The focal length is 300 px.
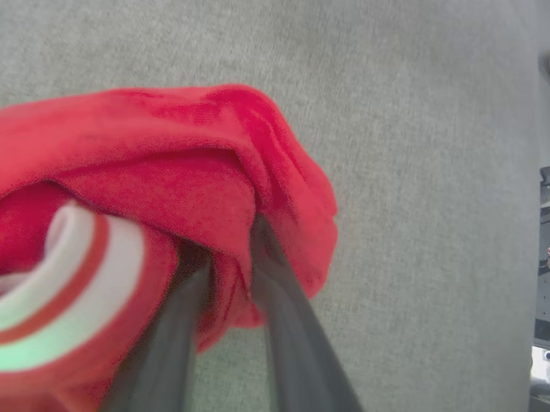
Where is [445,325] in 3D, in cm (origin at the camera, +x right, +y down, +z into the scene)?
(7.7, 5.4, 14.2)

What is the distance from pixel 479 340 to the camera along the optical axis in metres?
0.145

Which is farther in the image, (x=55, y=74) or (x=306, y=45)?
(x=306, y=45)

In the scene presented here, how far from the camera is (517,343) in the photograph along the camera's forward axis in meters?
0.152

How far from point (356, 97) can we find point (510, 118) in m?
0.098

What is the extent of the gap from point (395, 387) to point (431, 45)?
179 mm

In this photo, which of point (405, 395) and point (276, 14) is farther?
point (276, 14)

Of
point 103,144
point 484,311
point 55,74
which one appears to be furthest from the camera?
point 484,311

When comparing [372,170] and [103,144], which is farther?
[372,170]

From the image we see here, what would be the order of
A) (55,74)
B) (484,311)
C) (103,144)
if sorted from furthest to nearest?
1. (484,311)
2. (55,74)
3. (103,144)

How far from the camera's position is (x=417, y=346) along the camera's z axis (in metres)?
0.136

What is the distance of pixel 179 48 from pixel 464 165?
15.8cm

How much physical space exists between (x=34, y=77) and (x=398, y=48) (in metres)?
0.188

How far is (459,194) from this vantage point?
0.520 ft

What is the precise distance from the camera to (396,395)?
0.129 metres

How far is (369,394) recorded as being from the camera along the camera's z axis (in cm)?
12.6

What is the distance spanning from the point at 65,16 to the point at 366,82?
157 millimetres

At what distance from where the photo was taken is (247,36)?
0.149 m

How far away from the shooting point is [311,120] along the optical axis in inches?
5.72

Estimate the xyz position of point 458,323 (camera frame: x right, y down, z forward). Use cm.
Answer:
(8.4, 5.4, 14.4)

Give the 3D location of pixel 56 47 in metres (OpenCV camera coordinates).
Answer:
(-0.106, -0.078, 0.129)

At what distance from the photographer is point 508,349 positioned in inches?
5.88
